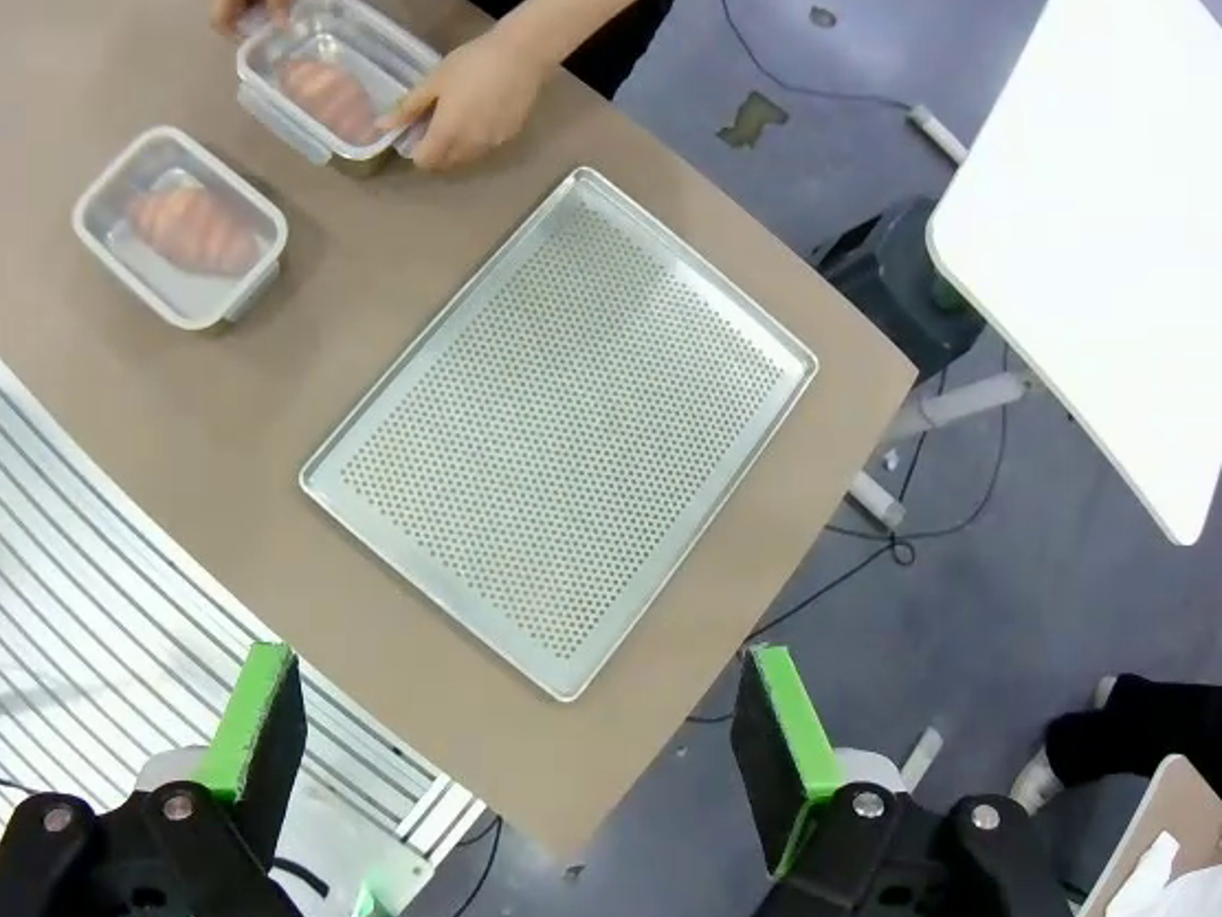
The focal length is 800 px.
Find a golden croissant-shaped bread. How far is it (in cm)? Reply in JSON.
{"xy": [183, 223], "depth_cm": 65.2}
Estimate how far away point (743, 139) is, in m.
1.806
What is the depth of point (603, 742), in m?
0.669
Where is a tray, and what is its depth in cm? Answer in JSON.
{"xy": [546, 454], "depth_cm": 70.3}
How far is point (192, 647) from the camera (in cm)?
76.7
